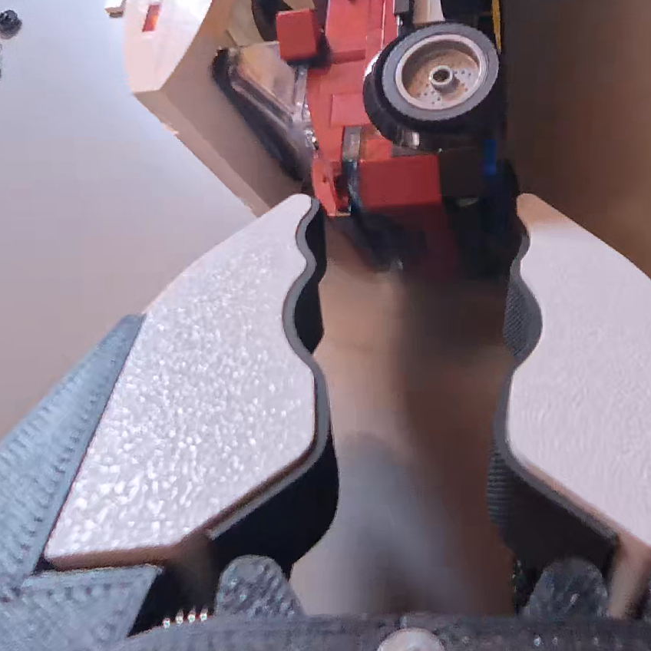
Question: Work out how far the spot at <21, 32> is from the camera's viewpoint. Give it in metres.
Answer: 0.270

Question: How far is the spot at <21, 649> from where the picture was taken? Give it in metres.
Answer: 0.063

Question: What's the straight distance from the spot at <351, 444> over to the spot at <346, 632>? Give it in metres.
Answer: 0.102

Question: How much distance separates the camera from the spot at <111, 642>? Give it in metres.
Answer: 0.063

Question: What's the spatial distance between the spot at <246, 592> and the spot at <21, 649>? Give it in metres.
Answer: 0.019

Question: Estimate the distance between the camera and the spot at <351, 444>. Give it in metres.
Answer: 0.158

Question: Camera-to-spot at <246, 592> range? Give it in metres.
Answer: 0.064

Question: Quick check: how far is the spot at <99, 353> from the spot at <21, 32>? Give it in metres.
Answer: 0.239

